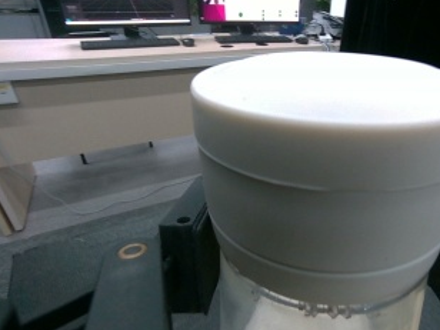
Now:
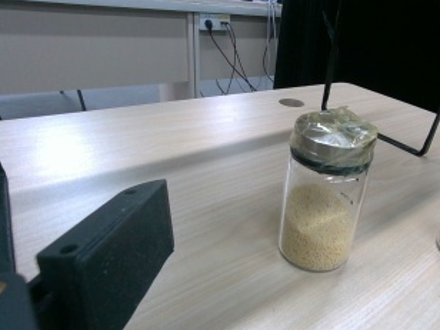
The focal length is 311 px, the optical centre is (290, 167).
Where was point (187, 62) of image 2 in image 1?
hidden
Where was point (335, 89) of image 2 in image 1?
hidden
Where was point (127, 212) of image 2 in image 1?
on the gripper
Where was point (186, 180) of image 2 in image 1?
out of view
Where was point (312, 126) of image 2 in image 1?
out of view
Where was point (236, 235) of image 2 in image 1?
out of view
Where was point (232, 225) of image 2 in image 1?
out of view
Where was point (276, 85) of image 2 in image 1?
hidden
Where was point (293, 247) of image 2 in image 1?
out of view
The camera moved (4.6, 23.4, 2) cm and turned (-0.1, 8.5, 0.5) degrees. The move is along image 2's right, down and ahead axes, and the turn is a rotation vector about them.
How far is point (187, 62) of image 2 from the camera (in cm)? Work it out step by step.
Match in image 1: hidden, so can't triangulate
Depth ≈ 161.4 cm
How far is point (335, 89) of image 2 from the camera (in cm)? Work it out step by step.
Match in image 1: hidden, so can't triangulate
Depth ≈ 71.0 cm
